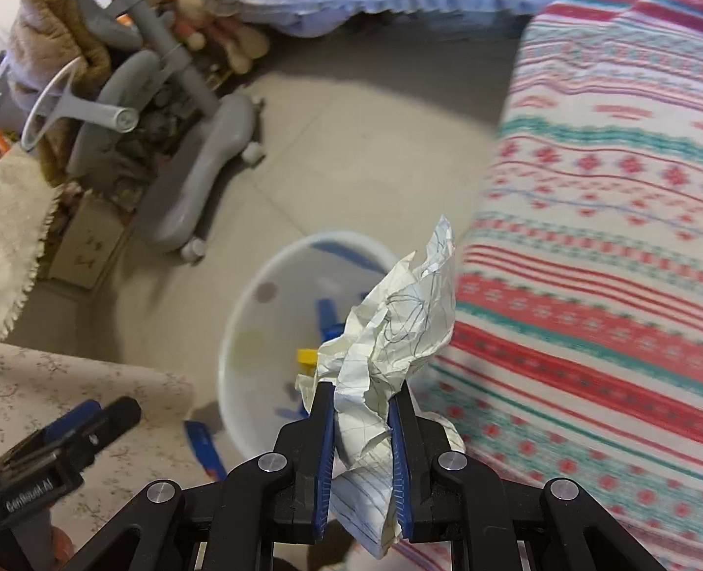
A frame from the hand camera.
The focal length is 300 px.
Camera-to-spot at (494, 175) range? A rough figure will do.
=> The spot at (494, 175) sits 0.21 meters from the camera.
Find the distance between the spot at (494, 175) and the spot at (356, 441). A rough figure will do.
=> In the real scene, the spot at (494, 175) and the spot at (356, 441) are separated by 0.19 meters, point to point.
Checking: how far is the spot at (356, 441) from my camera right now? A rough figure will do.
=> From the viewpoint of this photo, the spot at (356, 441) is 0.10 meters away.
For my depth test, please say which of the spot at (348, 477) and the spot at (177, 286) is the farther object.
=> From the camera's viewpoint, the farther of the spot at (348, 477) and the spot at (177, 286) is the spot at (177, 286).
Compute the depth of the spot at (438, 183) in camera coordinates. A rough figure will do.
=> Along the camera's viewing axis, the spot at (438, 183) is 0.61 meters out.
